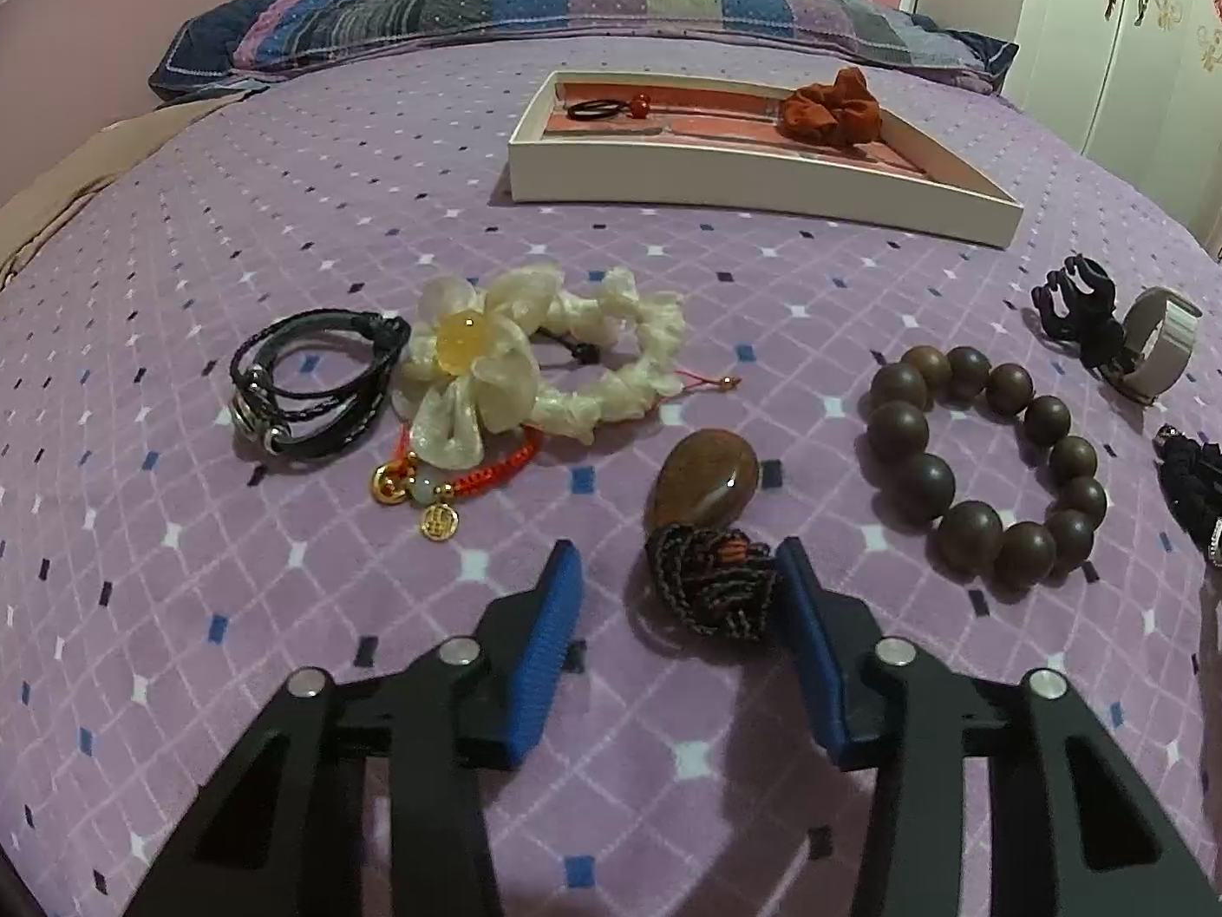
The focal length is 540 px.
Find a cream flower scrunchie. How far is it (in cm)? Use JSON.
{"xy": [467, 371], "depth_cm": 13.2}
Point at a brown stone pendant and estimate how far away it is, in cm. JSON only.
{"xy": [709, 477], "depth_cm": 13.3}
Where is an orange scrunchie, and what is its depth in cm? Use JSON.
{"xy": [839, 113], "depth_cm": 39.5}
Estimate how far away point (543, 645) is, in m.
0.086
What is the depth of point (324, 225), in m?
0.242
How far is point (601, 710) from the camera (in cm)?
10.0
